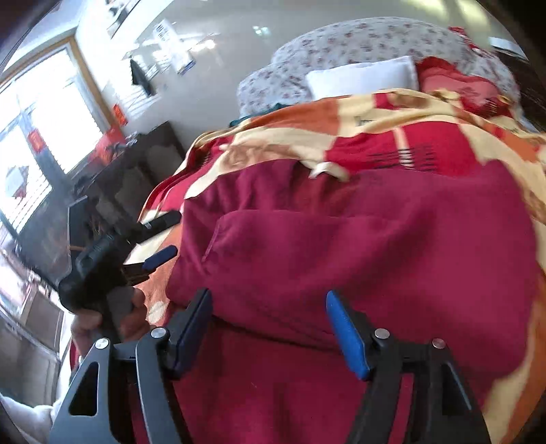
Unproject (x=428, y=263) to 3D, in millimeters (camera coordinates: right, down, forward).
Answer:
(119, 21, 123)

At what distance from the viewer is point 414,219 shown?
0.143m

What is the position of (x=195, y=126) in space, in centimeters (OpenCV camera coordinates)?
(-58.8, -87.3, 144.2)

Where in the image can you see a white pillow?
[362,75]

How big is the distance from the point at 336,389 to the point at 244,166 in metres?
0.360

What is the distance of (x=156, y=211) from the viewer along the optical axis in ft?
1.479

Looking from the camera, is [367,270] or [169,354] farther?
[367,270]

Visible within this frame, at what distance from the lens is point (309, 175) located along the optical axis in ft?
0.816

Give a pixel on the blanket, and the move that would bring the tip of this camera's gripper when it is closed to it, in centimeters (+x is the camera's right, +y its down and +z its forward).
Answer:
(392,130), offset (21.6, -22.1, 15.8)

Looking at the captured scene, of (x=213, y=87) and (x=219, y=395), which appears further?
(x=213, y=87)

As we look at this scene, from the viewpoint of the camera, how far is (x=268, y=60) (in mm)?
873

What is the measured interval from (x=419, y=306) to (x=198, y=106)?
5.476ft

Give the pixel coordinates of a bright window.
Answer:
[44, 113]

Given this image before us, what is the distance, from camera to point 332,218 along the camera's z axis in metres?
0.186

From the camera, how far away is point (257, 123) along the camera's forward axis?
47.3 centimetres

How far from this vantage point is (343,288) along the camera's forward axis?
150 millimetres

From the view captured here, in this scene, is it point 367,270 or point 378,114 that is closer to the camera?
point 367,270

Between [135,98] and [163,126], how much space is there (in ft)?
1.760

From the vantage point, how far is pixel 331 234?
0.178 metres

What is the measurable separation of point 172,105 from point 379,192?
1791 mm
